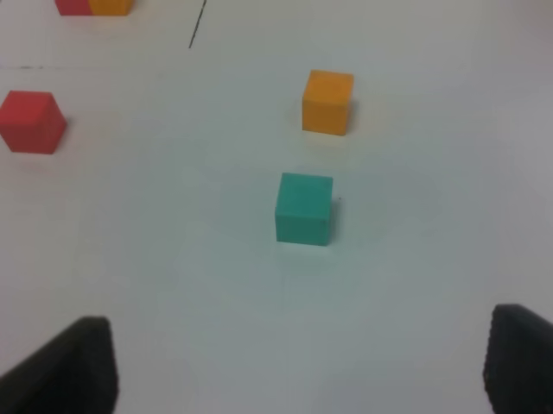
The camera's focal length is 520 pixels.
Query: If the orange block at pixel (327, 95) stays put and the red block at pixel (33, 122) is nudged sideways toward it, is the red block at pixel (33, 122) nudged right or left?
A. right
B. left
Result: A.
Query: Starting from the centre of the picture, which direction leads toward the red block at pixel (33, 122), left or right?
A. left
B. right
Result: A.
